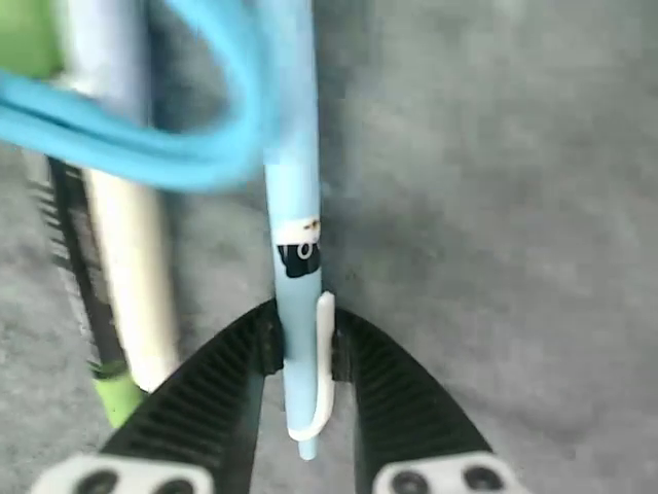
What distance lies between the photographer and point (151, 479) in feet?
0.24

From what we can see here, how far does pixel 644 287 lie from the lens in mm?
120

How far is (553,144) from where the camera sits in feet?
0.35

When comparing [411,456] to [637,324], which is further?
[637,324]

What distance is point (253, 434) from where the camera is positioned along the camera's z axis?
99 millimetres

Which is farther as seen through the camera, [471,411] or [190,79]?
[471,411]

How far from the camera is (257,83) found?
93 millimetres

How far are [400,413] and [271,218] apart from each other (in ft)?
0.17

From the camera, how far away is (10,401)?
0.489ft

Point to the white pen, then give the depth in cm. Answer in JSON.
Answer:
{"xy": [129, 279], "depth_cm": 11.5}

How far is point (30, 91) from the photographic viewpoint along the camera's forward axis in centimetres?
9.4

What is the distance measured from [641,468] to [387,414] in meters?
0.11

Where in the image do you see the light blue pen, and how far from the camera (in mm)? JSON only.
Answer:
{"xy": [293, 258], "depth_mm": 113}

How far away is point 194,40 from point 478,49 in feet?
0.20

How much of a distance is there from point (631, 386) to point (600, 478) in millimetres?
36

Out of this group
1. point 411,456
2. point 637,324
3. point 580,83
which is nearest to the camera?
point 411,456

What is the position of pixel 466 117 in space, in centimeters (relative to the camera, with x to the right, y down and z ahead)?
(2.9, -3.0, 10.6)

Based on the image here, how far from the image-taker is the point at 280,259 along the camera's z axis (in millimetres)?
114

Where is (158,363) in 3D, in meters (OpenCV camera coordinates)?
(-0.049, 0.032, 0.127)
